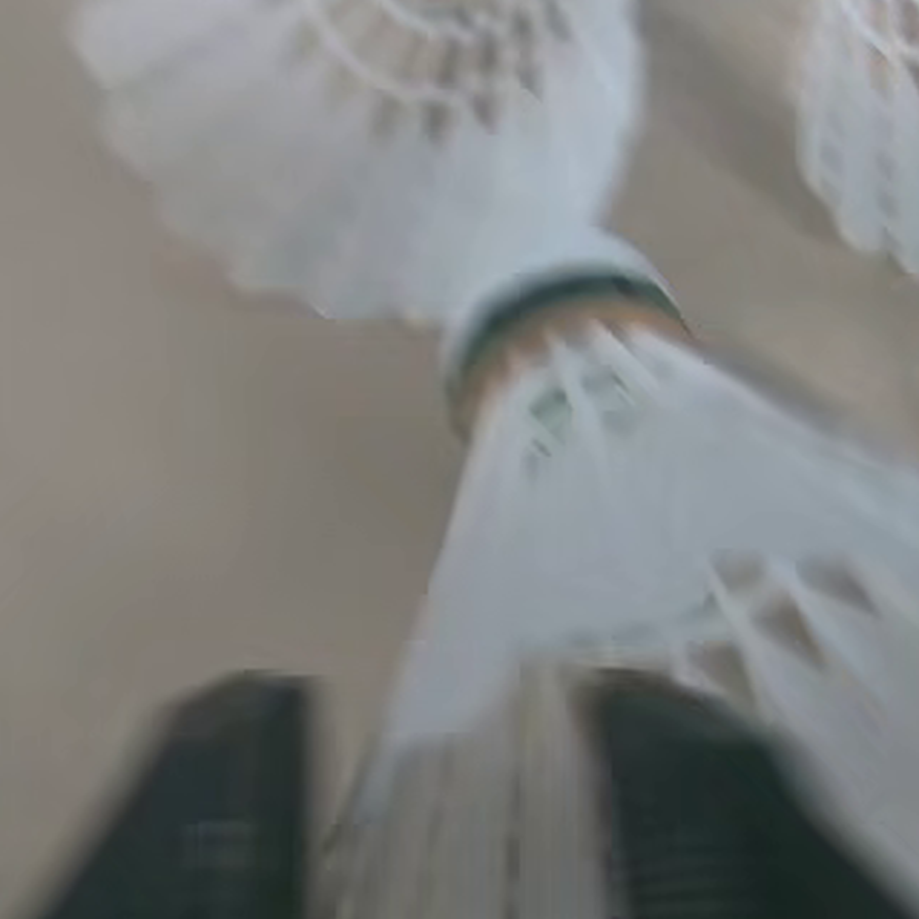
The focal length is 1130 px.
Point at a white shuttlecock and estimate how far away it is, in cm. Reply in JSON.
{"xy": [366, 99], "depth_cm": 14.7}
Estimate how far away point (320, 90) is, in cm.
14.8
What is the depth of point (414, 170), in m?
0.144
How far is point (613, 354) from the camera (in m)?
0.114
